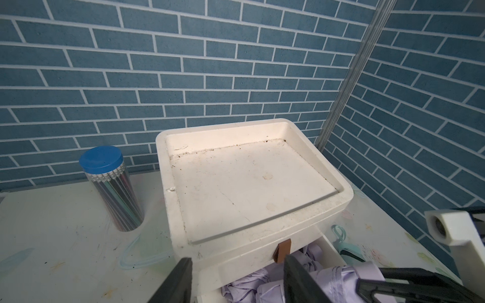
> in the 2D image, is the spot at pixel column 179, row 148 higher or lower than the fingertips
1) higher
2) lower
1
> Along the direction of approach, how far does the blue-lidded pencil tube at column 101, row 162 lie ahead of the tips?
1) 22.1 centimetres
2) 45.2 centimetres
1
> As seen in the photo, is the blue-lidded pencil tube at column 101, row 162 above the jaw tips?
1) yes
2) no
1
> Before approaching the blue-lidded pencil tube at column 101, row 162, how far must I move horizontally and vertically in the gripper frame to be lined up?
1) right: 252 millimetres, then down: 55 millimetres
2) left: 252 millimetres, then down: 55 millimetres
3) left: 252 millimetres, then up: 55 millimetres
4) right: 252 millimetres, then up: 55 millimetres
2
